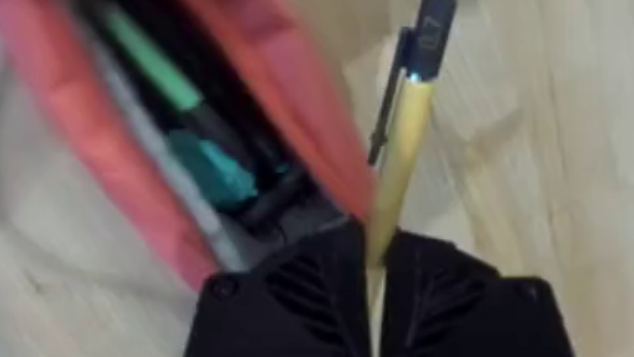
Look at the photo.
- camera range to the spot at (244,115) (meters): 0.256
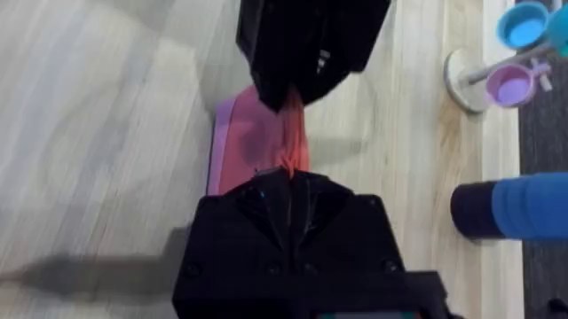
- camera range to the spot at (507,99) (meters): 0.439
